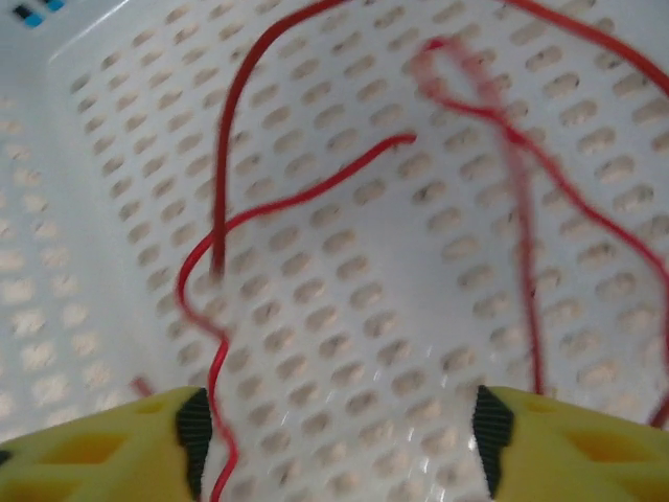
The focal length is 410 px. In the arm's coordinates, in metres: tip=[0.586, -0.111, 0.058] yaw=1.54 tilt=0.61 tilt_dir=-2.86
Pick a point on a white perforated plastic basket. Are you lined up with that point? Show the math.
White perforated plastic basket: pixel (366, 300)
Where the gripper would land if it went straight down: (364, 380)
Error right in the image ≈ 0.001 m
Error up in the image ≈ 0.024 m
Image right, in the arm's axes = (cos(yaw), sin(yaw)) = (cos(1.54), sin(1.54)) = (0.031, 1.000)
Image up, in the arm's axes = (-sin(yaw), cos(yaw)) = (-1.000, 0.031)
Move = error right × image right + error up × image up = 0.001 × (0.031, 1.000) + 0.024 × (-1.000, 0.031) = (-0.024, 0.002) m
Target = tip + move = (0.586, -0.111) + (-0.024, 0.002) = (0.562, -0.109) m
Distance to move = √((-0.024)² + 0.002²) = 0.024 m
Lined up (within 0.02 m)? 0.024 ≥ 0.02, so no
